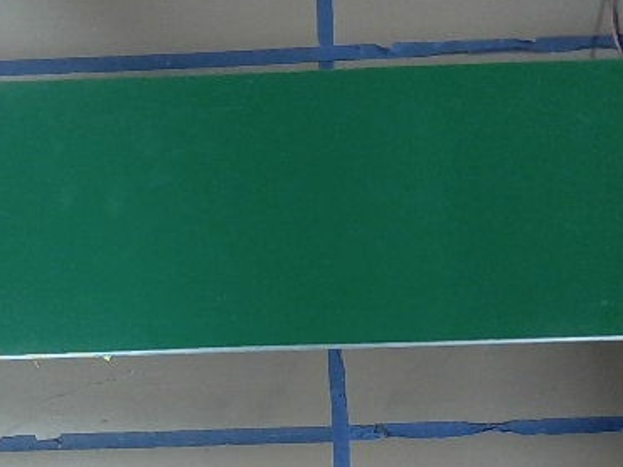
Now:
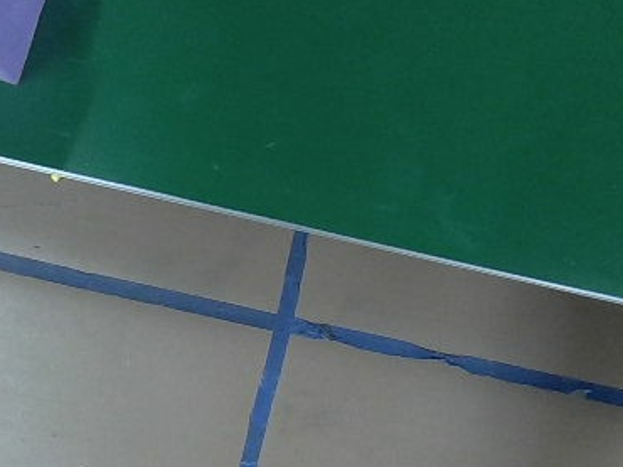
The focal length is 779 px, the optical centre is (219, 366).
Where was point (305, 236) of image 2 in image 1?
[338, 353]
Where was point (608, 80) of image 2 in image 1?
[566, 156]
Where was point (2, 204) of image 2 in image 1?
[66, 391]
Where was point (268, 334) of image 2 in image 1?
[329, 446]
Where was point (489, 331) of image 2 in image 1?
[528, 392]
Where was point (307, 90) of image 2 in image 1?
[311, 231]
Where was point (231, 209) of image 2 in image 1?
[272, 348]
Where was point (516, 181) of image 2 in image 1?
[513, 260]
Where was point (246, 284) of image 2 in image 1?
[297, 406]
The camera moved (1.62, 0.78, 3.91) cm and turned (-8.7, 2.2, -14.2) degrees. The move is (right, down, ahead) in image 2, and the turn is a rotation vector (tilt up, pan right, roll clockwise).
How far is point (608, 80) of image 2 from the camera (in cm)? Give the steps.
Match in image 1: (566, 156)
Lens distortion: small
Corrected for the turn = (566, 156) rotated by (8.7, -2.2, 14.2) degrees = (602, 122)
Parallax in y = 122 - 80 = 42 px
Pixels from centre = 122 - 366 = -244 px
Depth = (focal length × move down - pixels from centre × move ahead) / parallax = (779 × 0.78 - (-244) × 3.91) / 42 = (607.62 - (-954.04)) / 42 = 1561.66 / 42 = 37.2 cm
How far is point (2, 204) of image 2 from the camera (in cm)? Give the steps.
Match in image 1: (66, 391)
Lens distortion: small
Corrected for the turn = (66, 391) rotated by (8.7, -2.2, 14.2) degrees = (46, 230)
Parallax in x = 46 - 2 = 44 px
Pixels from centre = 46 - 219 = -173 px
Depth = (focal length × move right - pixels from centre × move ahead) / parallax = (779 × 1.62 - (-173) × 3.91) / 44 = (1261.98 - (-676.43)) / 44 = 1938.41 / 44 = 44.1 cm
